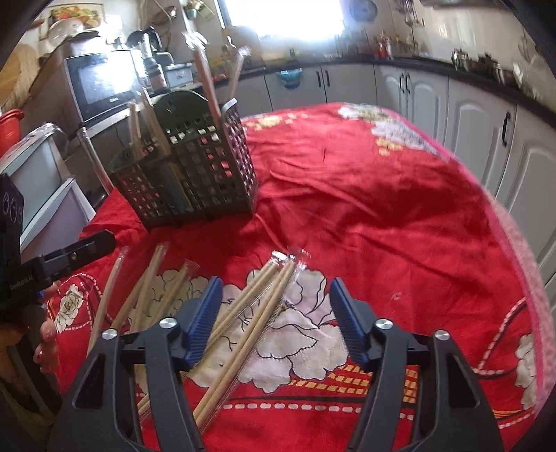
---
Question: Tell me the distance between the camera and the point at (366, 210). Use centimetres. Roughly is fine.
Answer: 20

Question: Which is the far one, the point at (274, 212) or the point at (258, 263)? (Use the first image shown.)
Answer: point at (274, 212)

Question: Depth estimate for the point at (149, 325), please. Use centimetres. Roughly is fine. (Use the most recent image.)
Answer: 16

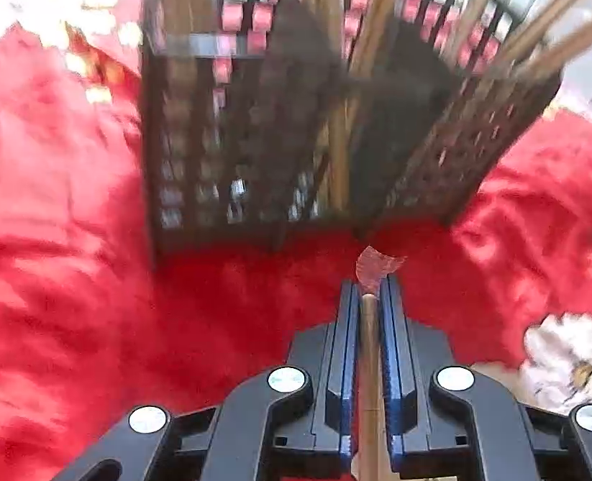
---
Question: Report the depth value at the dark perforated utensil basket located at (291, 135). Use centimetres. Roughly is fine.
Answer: 16

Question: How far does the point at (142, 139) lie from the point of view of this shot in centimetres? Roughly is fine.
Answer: 14

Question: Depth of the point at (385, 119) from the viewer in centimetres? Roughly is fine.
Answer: 16

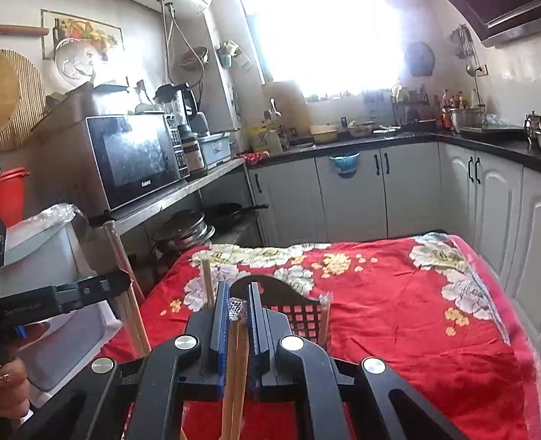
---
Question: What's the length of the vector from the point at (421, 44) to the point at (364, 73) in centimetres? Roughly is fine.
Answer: 60

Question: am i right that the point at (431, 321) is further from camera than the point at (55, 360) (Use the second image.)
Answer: Yes

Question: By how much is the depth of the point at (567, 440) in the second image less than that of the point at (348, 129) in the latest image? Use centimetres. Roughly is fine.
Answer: 179

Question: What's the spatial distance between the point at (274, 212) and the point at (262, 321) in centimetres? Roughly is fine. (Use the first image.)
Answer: 12

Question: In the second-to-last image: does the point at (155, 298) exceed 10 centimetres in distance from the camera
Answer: Yes

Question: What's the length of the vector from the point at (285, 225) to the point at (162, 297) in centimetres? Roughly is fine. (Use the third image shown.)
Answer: 124

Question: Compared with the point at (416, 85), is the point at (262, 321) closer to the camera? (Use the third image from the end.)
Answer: Yes

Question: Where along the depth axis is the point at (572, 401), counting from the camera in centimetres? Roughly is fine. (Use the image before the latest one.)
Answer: 19

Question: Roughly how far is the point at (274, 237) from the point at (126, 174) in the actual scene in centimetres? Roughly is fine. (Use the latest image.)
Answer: 126

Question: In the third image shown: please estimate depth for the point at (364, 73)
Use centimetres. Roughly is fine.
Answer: 186

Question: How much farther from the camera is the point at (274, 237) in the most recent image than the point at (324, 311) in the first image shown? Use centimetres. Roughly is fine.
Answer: 168

